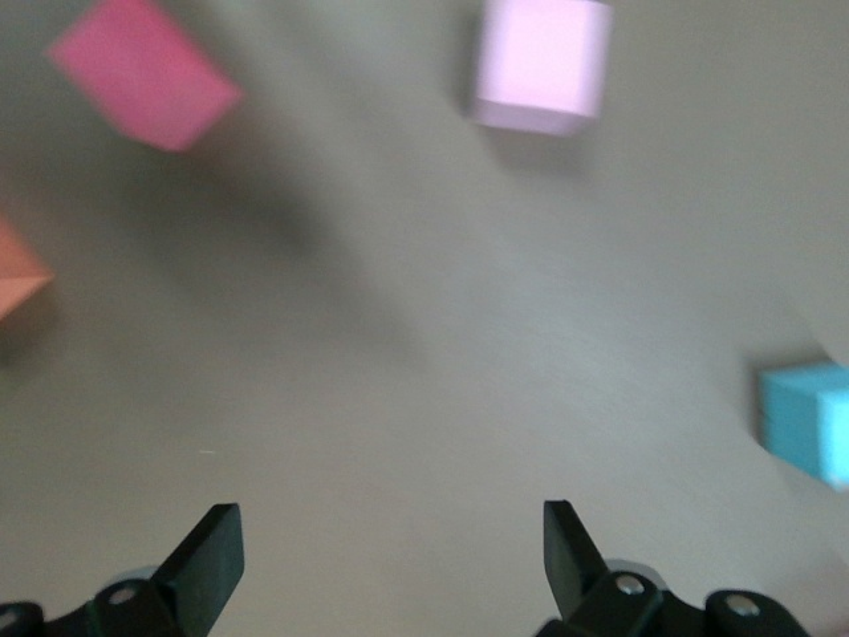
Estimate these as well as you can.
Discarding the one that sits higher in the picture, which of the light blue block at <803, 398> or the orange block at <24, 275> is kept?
the light blue block
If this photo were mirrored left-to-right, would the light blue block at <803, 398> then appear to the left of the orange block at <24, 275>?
yes
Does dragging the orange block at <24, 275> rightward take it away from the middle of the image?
no
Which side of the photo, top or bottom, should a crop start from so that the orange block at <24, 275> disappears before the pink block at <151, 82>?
bottom
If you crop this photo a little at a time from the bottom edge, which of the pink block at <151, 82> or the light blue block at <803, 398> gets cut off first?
the light blue block
